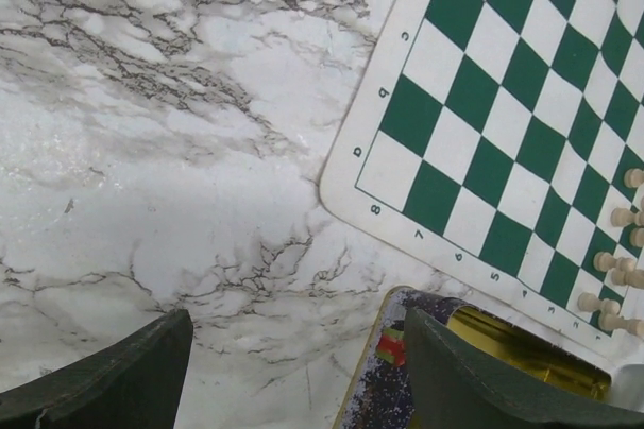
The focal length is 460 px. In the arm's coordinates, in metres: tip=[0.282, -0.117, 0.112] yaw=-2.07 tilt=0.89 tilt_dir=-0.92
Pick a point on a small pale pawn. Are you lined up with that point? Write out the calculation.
Small pale pawn: pixel (591, 305)
Spot straight below the gripper: (215, 282)
Gap right in the picture ≈ 0.305 m
Gap up in the picture ≈ -0.035 m
Picture right, in the arm's axes = (cos(yaw), sin(yaw)) = (cos(-2.07), sin(-2.07)) = (-0.479, -0.878)
Picture up, in the arm's axes = (-sin(yaw), cos(yaw)) = (0.878, -0.479)
Move = gap right × picture right + gap up × picture up = 0.305 × (-0.479, -0.878) + (-0.035) × (0.878, -0.479) = (-0.177, -0.251) m
Goal = tip + move = (0.282, -0.117) + (-0.177, -0.251) = (0.105, -0.368) m
Length of the move = √((-0.177)² + (-0.251)²) = 0.307 m
Lined up (within 0.02 m)? 0.307 ≥ 0.02, so no
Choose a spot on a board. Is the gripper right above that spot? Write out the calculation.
Board: pixel (504, 122)
Spot straight below the gripper: (215, 282)
Gap right in the picture ≈ 0.197 m
Gap up in the picture ≈ 0.100 m
Picture right, in the arm's axes = (cos(yaw), sin(yaw)) = (cos(-2.07), sin(-2.07)) = (-0.479, -0.878)
Picture up, in the arm's axes = (-sin(yaw), cos(yaw)) = (0.878, -0.479)
Move = gap right × picture right + gap up × picture up = 0.197 × (-0.479, -0.878) + 0.100 × (0.878, -0.479) = (-0.007, -0.221) m
Goal = tip + move = (0.282, -0.117) + (-0.007, -0.221) = (0.275, -0.338) m
Length of the move = √((-0.007)² + (-0.221)²) = 0.221 m
Lined up (within 0.02 m)? 0.221 ≥ 0.02, so no
